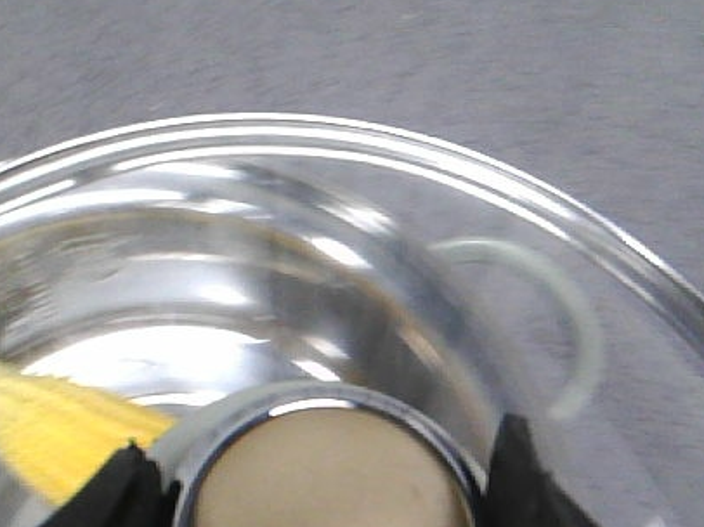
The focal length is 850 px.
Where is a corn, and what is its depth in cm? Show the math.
Location: (52, 427)
Endpoints: (24, 481), (65, 380)
Size in the image = √((65 − 24)² + (481 − 380)²) = 109 px
Actual size ≈ 3.5 cm
Depth = focal length × actual size / size in the image = 850 × 3.5 / 109 = 27.3 cm
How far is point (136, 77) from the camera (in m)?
0.459
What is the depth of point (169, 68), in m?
0.465
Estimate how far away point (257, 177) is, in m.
0.279
